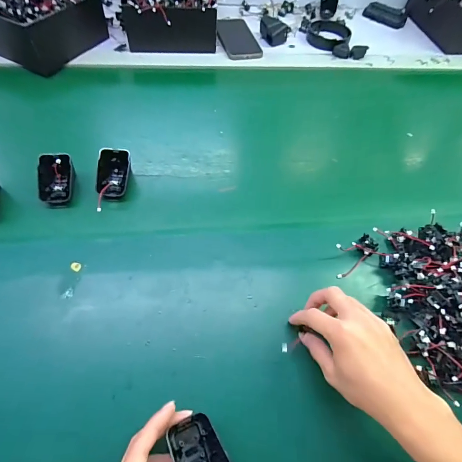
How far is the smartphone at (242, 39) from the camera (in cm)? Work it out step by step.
Opposite edges: (224, 19), (248, 59)
Real size across the line of sight: about 10.5 cm
Apparent size = sqrt((248 - 224)^2 + (59 - 19)^2) = 47 px
Focal length: about 310 px
Depth = focal length * real size / apparent size = 310 * 10.5 / 47 = 69.3 cm
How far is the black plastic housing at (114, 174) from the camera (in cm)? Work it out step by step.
Opposite edges: (115, 149), (111, 199)
Real size across the line of sight: about 7.3 cm
Apparent size = sqrt((115 - 111)^2 + (199 - 149)^2) = 50 px
Depth = focal length * real size / apparent size = 310 * 7.3 / 50 = 45.3 cm
